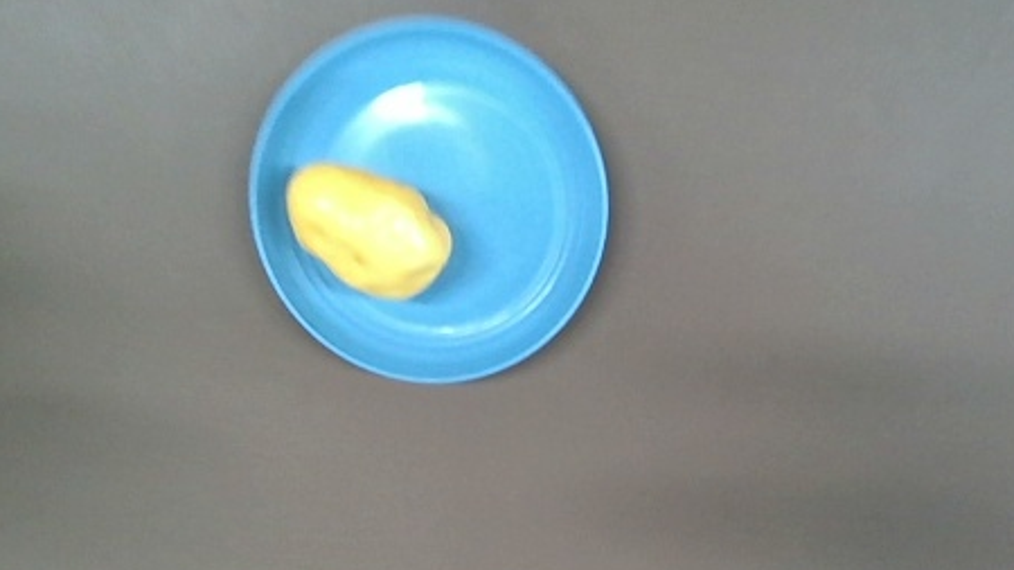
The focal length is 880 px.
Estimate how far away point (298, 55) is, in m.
0.483
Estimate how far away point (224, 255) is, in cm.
51.4
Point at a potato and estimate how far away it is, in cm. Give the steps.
Position in the image: (366, 233)
Endpoints: (287, 205), (447, 261)
Span in the image = sqrt((447 - 287)**2 + (261 - 205)**2) = 170 px
Actual span ~ 8.8 cm
Depth = focal length * actual span / span in the image = 880 * 8.8 / 170 = 45.6 cm
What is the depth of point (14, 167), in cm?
49.9
